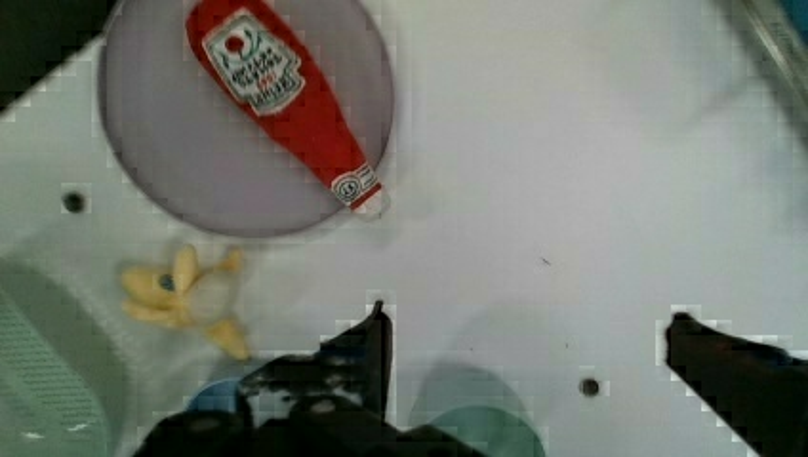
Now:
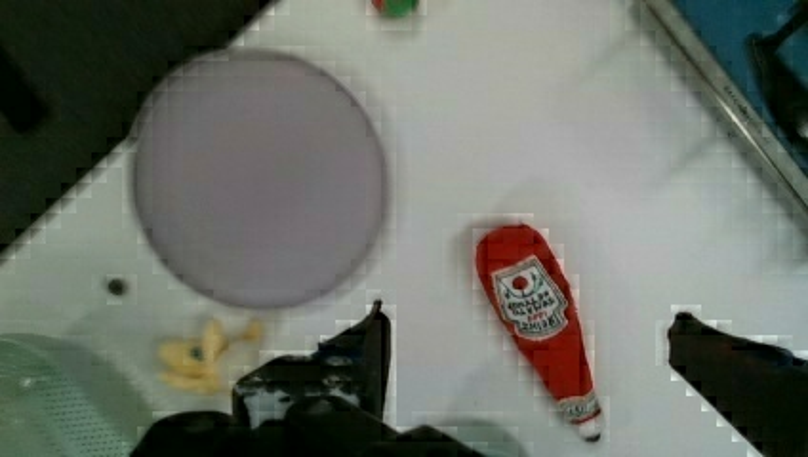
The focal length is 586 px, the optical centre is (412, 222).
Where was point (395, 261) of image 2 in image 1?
hidden
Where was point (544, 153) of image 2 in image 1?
[545, 222]
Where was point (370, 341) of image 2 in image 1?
on the gripper
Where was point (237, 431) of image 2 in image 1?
on the gripper
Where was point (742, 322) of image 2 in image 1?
hidden
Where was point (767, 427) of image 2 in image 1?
on the gripper
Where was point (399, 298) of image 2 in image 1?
hidden
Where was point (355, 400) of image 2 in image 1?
on the gripper
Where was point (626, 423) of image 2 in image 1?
out of view
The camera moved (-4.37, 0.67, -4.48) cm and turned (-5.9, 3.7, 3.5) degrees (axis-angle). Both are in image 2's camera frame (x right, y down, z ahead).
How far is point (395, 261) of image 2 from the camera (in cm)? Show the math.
In image 1: hidden, so can't triangulate
Estimated depth ≈ 53.9 cm
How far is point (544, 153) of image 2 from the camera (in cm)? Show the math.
In image 1: (545, 222)
Lens distortion: small
Without the rotation = (545, 222) rotated by (5.9, -3.7, -3.5) degrees = (504, 155)
Parallax in x = 504 - 544 = -40 px
Pixels from centre = 504 - 412 = 92 px
Depth = (focal length · move right - pixels from centre · move ahead) / parallax = (586 · (-4.37) - 92 · (-4.48)) / (-40) = (-2560.82 - (-412.16)) / (-40) = -2148.66 / (-40) = 53.7 cm
